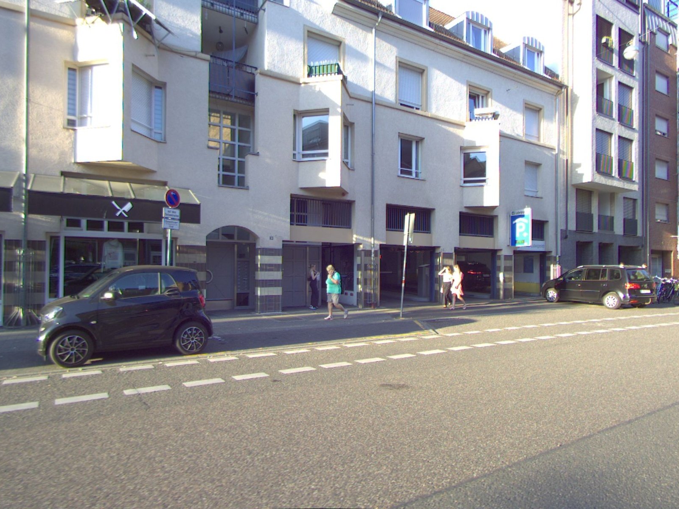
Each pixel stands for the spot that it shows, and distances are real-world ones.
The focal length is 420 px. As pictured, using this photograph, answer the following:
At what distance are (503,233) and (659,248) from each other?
1773 cm

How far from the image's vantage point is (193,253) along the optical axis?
12.1 m

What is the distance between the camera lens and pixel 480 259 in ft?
84.7

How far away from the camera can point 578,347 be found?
7.83 m

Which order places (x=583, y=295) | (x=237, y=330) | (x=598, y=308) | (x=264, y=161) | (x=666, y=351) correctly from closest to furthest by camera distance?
(x=666, y=351) < (x=237, y=330) < (x=264, y=161) < (x=598, y=308) < (x=583, y=295)

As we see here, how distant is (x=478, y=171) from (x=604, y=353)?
15.0m

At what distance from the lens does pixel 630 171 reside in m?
24.5

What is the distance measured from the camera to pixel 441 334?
970cm

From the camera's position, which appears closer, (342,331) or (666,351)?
(666,351)

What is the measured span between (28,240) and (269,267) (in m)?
6.38

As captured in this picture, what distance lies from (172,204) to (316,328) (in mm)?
4390

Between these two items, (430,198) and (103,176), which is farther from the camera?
(430,198)

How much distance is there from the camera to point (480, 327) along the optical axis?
1094 cm

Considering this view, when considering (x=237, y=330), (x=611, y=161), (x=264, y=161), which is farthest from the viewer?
(x=611, y=161)

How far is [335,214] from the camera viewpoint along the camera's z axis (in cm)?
1735

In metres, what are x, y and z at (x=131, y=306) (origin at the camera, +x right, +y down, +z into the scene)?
(-3.47, 0.82, 6.82)

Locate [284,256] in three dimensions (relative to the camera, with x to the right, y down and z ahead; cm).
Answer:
(-202, 7, 1529)

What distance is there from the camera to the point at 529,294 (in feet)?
68.7

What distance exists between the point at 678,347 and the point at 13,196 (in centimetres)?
1457

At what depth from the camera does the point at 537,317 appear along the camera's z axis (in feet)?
42.4

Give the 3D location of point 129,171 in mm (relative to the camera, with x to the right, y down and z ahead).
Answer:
(-5721, -2157, 11183)

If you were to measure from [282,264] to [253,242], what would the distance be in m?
2.07
